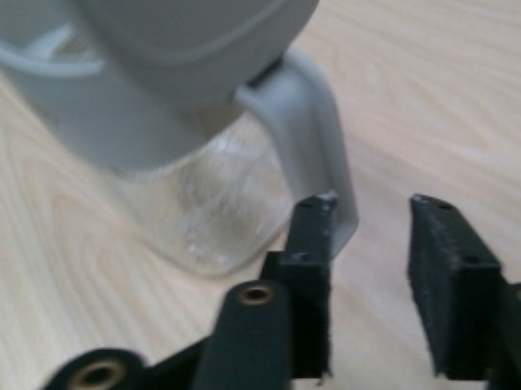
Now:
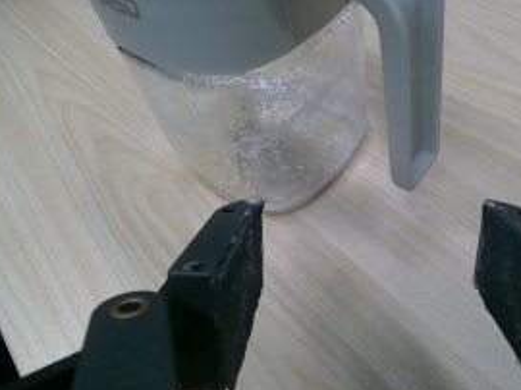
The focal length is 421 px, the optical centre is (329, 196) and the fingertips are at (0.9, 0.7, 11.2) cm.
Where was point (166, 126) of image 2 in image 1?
[113, 199]
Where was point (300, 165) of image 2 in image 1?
[239, 226]
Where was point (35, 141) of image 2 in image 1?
out of view
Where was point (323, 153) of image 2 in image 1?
[261, 214]
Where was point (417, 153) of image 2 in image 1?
[338, 225]
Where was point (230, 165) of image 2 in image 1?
[172, 231]
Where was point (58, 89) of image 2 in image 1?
[22, 146]
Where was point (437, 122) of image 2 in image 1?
[350, 195]
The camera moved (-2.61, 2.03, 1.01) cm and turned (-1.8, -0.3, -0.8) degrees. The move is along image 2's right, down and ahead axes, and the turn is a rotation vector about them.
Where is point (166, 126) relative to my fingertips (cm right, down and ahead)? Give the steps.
Match in image 1: (113, 199)
Lens distortion: small
Without the rotation = (113, 199) rotated by (1.8, 0.3, 0.8) degrees = (116, 183)
Disparity in y = 183 - 126 = 57 px
Pixels from centre = 183 - 196 = -13 px
Depth = (focal length * move down - pixels from centre * move ahead) / disparity = (421 * 2.03 - (-13) * 1.01) / 57 = (854.63 - (-13.13)) / 57 = 867.76 / 57 = 15.2 cm
Right of the camera = (x - centre x) * depth / focal length = (166 - 329) * 15.2 / 421 = -5.9 cm
Down from the camera = (y - centre y) * depth / focal length = (126 - 196) * 15.2 / 421 = -2.5 cm
From the fingertips = (right, down, depth) - fingertips = (-5.9, -2.5, 15.2) - (0.9, 0.7, 11.2) = (-6.8, -3.2, 4.0) cm
Between the fingers? no
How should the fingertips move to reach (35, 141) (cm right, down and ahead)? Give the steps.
Match in image 1: out of view, so can't triangulate
Depth by eye: about 20.8 cm
Right of the camera: about -14.7 cm
Down from the camera: about -2.7 cm
From the fingertips = (right, down, depth) - fingertips = (-14.7, -2.7, 20.8) - (0.9, 0.7, 11.2) = (-15.6, -3.4, 9.6) cm
Between the fingers? no
